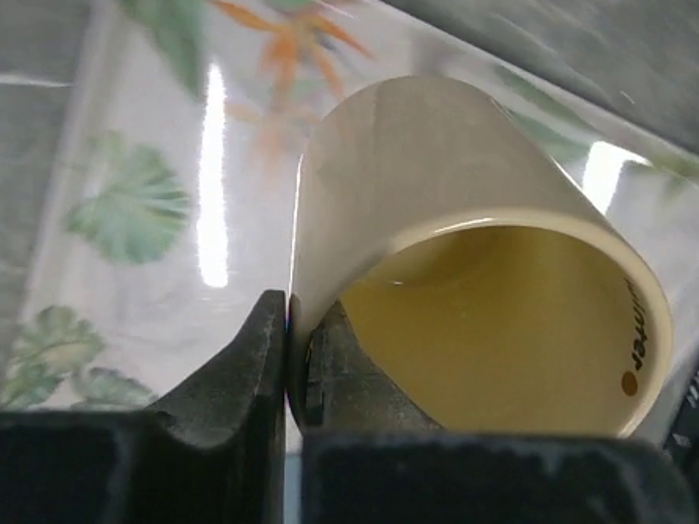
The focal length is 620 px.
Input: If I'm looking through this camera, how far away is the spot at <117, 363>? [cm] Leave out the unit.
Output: 35.3
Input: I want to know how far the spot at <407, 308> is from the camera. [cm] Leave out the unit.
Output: 20.3
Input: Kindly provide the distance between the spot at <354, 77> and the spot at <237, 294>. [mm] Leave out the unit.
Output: 127
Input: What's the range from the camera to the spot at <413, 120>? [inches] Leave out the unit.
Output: 6.2
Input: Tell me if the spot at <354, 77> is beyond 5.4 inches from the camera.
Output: Yes
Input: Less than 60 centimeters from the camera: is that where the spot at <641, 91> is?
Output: Yes
